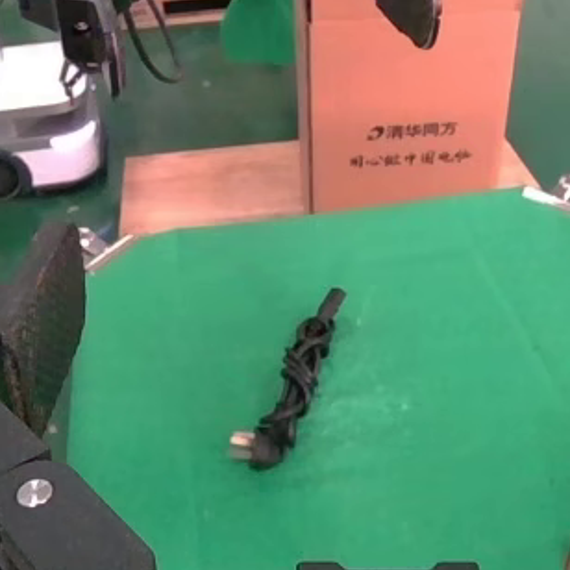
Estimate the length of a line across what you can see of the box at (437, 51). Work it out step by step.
Real size ~ 40.4 cm
Edges: (298, 56), (515, 49)
Size in pixels = sqrt((515 - 298)**2 + (56 - 49)**2) = 217 px
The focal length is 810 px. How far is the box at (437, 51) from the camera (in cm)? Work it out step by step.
Distance from the camera = focal length * real size / size in pixels = 810 * 40.4 / 217 = 150.8 cm
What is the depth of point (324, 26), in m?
1.439
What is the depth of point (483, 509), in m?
0.637
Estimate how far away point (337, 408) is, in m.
0.726
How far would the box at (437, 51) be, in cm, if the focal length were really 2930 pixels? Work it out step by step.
Distance from the camera = focal length * real size / size in pixels = 2930 * 40.4 / 217 = 545.5 cm
